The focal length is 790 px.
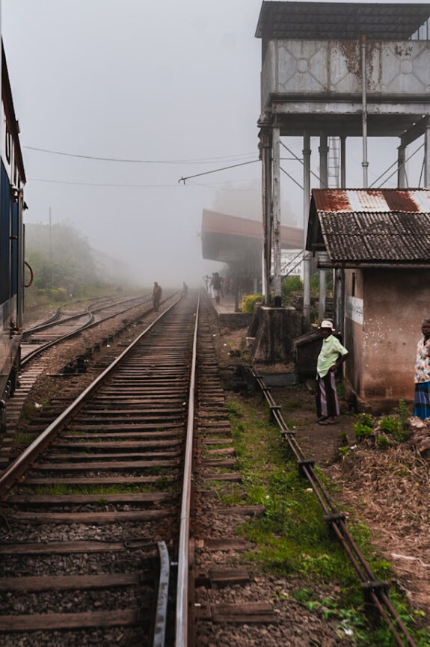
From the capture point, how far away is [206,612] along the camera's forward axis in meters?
4.97

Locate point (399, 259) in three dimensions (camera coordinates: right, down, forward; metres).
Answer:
(3.13, -1.07, 13.14)

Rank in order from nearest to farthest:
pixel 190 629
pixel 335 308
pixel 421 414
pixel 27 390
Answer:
pixel 190 629, pixel 421 414, pixel 27 390, pixel 335 308

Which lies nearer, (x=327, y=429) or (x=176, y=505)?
(x=176, y=505)

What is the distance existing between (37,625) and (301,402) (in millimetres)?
9801

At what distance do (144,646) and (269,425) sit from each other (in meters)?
7.42

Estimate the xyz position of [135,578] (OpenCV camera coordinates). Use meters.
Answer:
(-0.54, 1.76, 5.49)

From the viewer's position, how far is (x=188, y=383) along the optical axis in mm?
15244

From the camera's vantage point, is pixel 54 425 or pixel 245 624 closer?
pixel 245 624

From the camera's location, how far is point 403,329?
44.8ft

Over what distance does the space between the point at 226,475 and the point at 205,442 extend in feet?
5.52

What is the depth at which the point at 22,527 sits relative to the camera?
6.70 meters

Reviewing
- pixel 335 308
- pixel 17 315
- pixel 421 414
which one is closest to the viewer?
pixel 17 315

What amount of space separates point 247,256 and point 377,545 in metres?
50.5

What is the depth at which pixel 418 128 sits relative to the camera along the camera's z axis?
22644mm

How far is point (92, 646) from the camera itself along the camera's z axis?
4.56m

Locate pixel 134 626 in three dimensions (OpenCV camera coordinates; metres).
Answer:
(-0.47, 1.83, 4.79)

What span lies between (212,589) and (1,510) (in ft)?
7.77

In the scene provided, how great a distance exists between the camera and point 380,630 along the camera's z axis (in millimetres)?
4715

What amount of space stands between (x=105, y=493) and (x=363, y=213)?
9.44 meters

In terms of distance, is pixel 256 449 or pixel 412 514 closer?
pixel 412 514

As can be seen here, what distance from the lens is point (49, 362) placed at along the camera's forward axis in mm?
18392

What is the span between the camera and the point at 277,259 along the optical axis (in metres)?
21.0
